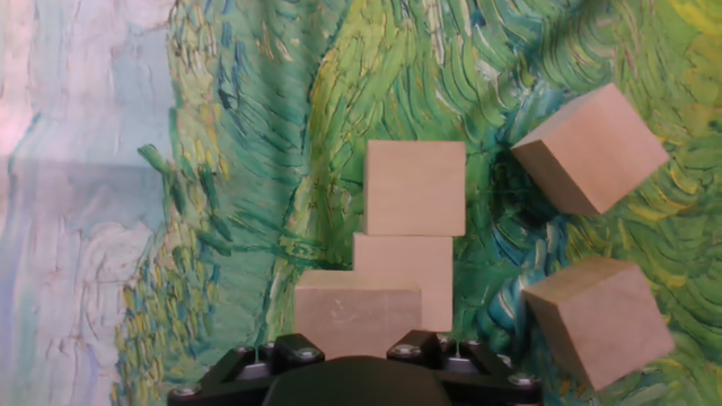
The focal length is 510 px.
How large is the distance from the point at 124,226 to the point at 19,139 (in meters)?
0.09

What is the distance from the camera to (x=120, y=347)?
354mm

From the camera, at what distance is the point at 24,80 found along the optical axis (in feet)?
1.17

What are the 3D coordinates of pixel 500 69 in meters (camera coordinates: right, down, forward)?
(0.099, -0.094, 0.371)

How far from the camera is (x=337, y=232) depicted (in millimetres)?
363

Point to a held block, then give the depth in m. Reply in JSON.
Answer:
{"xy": [358, 318], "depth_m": 0.227}

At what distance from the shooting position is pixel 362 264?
0.31 meters

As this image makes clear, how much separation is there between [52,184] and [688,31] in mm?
472

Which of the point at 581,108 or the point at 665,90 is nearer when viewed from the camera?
the point at 581,108

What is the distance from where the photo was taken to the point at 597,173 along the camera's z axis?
0.32 metres

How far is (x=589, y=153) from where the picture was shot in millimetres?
316

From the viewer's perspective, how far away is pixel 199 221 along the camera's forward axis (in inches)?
14.10

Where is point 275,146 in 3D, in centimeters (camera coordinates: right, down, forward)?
(-6.2, -3.7, 36.0)

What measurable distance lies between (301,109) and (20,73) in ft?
0.64

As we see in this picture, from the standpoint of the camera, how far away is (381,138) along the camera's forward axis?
0.37 meters

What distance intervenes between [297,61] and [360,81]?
4.7 centimetres

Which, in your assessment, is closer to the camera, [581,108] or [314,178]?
[581,108]

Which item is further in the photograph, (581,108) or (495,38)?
(495,38)
